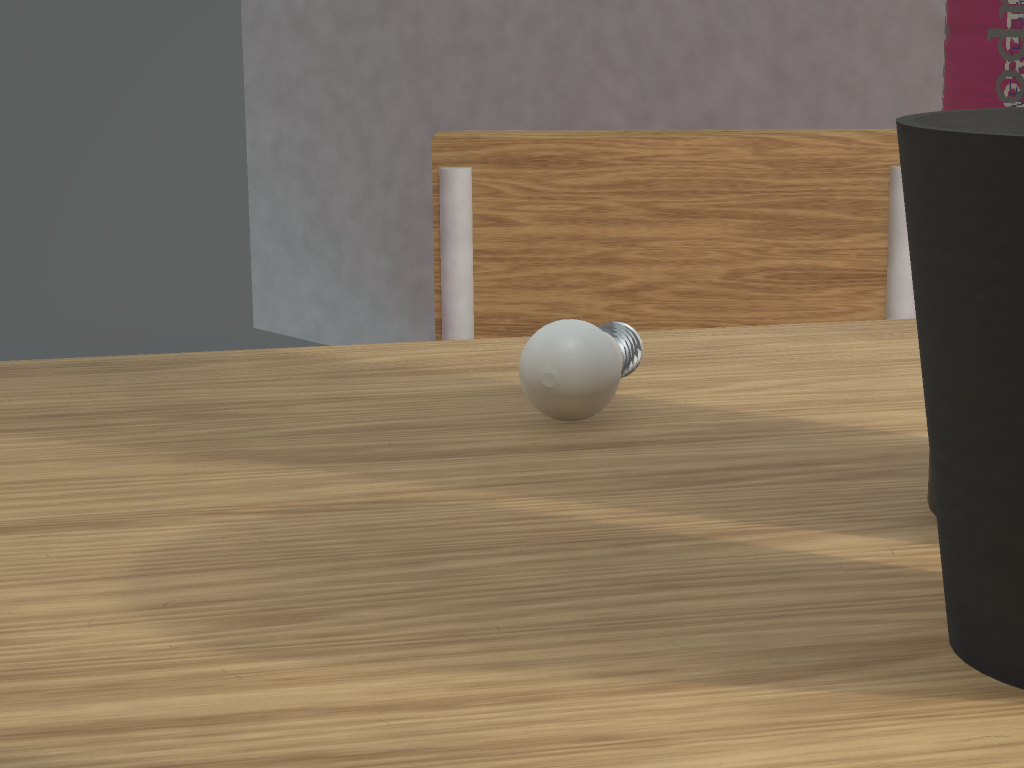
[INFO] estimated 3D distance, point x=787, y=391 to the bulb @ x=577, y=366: 0.083 meters
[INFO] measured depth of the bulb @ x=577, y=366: 0.508 meters
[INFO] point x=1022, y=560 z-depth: 0.313 meters
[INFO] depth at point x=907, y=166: 0.319 meters
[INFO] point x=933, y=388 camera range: 0.325 meters
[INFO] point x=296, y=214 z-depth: 5.247 meters
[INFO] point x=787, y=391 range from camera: 0.559 meters
